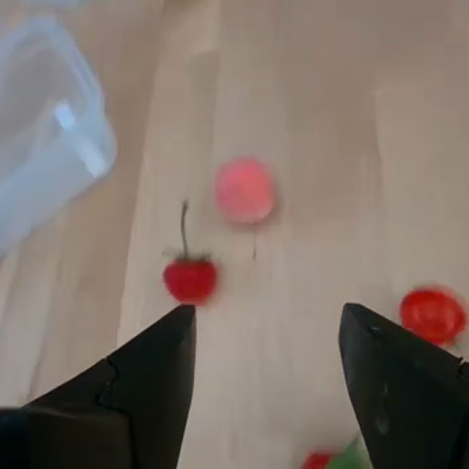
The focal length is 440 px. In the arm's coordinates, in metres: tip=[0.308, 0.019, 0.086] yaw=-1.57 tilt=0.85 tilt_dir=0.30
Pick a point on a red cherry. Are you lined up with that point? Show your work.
Red cherry: at (432, 312)
Going straight down, the gripper lands at: (326, 387)
Gap right in the picture: about 0.046 m
Gap up in the picture: about 0.023 m
Picture right, in the arm's axes = (cos(yaw), sin(yaw)) = (cos(-1.57), sin(-1.57)) = (0.001, -1.000)
Picture up, in the arm's axes = (-sin(yaw), cos(yaw)) = (1.000, 0.001)
Move = gap right * picture right + gap up * picture up = 0.046 * (0.001, -1.000) + 0.023 * (1.000, 0.001) = (0.023, -0.046) m
Goal = tip + move = (0.308, 0.019) + (0.023, -0.046) = (0.331, -0.027) m
Length of the move = sqrt(0.023^2 + (-0.046)^2) = 0.051 m
Lined up (within 0.02 m)? 0.051 >= 0.02, so no
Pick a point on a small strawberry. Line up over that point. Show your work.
Small strawberry: at (189, 274)
Going straight down, the gripper lands at: (326, 387)
Gap right in the picture: about -0.059 m
Gap up in the picture: about 0.054 m
Picture right, in the arm's axes = (cos(yaw), sin(yaw)) = (cos(-1.57), sin(-1.57)) = (0.001, -1.000)
Picture up, in the arm's axes = (-sin(yaw), cos(yaw)) = (1.000, 0.001)
Move = gap right * picture right + gap up * picture up = -0.059 * (0.001, -1.000) + 0.054 * (1.000, 0.001) = (0.054, 0.059) m
Goal = tip + move = (0.308, 0.019) + (0.054, 0.059) = (0.362, 0.078) m
Length of the move = sqrt(0.054^2 + 0.059^2) = 0.080 m
Already lined up (within 0.02 m)? 0.080 >= 0.02, so no
